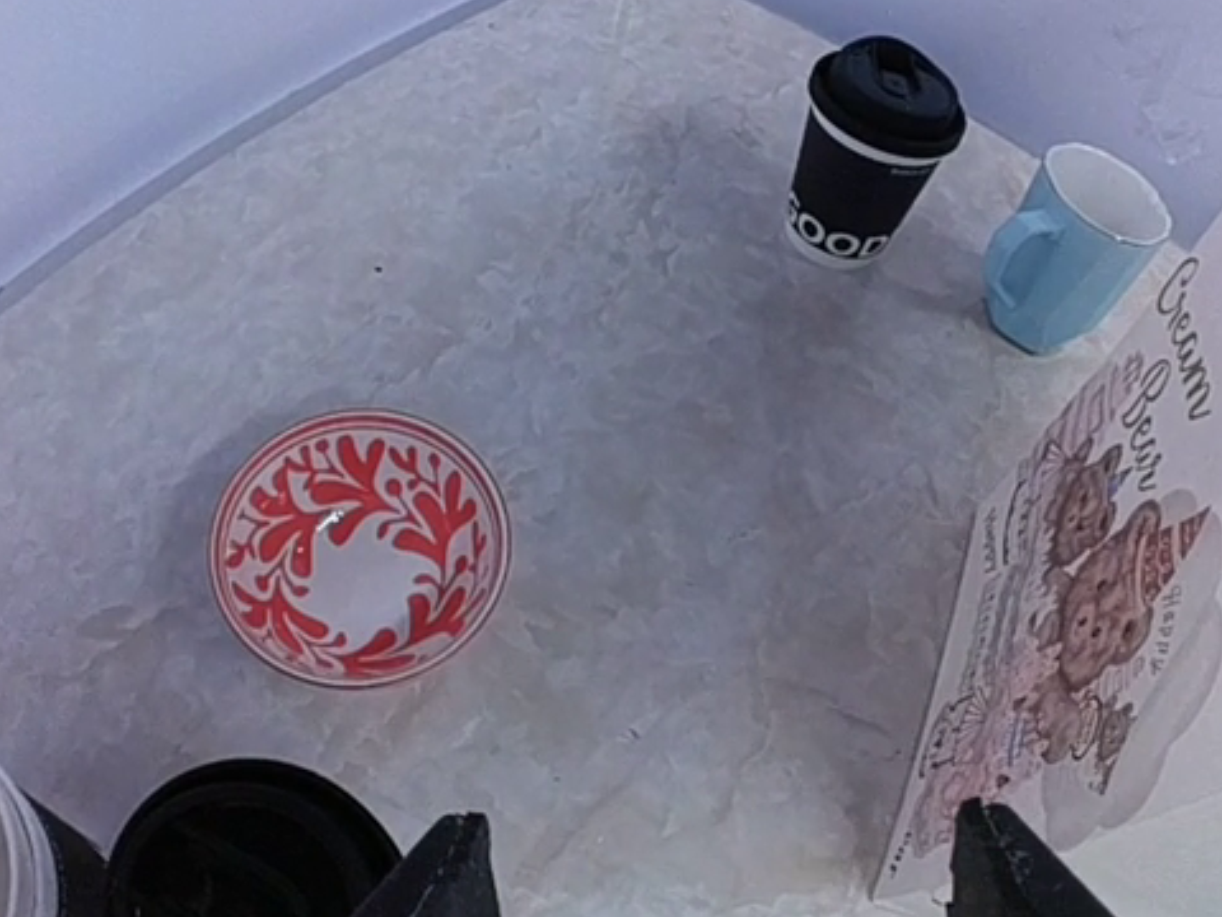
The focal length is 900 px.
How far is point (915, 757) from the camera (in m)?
0.361
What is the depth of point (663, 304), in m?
0.487
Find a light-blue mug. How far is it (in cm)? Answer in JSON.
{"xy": [1034, 278], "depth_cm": 47.9}
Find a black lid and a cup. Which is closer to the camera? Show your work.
Black lid: at (243, 864), depth ≈ 18.4 cm
Cup: at (889, 115), depth ≈ 43.8 cm
Comparison: 18.4 < 43.8
Closer: black lid
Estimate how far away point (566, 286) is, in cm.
48.0
